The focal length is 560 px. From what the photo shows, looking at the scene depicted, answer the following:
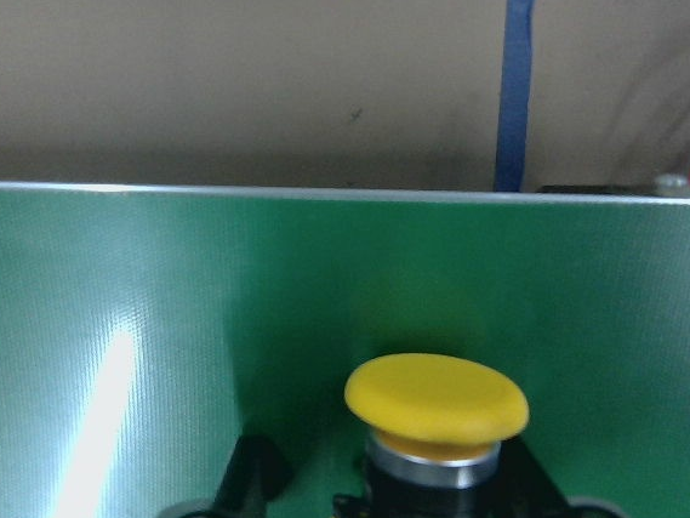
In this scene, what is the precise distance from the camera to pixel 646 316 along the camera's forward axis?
0.14m

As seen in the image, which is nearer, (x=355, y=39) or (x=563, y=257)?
(x=563, y=257)

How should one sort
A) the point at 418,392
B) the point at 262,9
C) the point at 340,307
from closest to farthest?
the point at 418,392 < the point at 340,307 < the point at 262,9

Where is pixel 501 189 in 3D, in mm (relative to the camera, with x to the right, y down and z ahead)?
(56, -25, 202)

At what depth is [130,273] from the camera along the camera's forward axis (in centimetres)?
13.6

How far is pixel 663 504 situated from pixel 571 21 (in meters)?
0.15

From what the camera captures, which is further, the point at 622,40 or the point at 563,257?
the point at 622,40

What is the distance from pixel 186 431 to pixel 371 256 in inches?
2.54

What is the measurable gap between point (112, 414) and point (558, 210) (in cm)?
12.1

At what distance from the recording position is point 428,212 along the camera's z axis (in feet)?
0.44

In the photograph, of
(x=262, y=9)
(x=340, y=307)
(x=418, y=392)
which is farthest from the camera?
(x=262, y=9)

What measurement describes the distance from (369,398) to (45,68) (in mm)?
168

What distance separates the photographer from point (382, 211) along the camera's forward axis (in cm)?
13.3

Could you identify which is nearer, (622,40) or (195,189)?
(195,189)

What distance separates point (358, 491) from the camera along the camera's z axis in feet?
0.47

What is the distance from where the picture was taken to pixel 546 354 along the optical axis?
13.9cm

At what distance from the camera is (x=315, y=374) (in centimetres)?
14.0

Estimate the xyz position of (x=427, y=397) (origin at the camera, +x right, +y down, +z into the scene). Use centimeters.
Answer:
(1.7, 2.8, 11.5)

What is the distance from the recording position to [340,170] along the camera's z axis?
0.20 m

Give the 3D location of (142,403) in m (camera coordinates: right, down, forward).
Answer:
(-0.051, 0.036, 0.141)

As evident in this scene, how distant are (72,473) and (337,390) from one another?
72mm

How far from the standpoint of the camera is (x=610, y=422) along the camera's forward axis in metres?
0.14

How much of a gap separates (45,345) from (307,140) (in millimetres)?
108
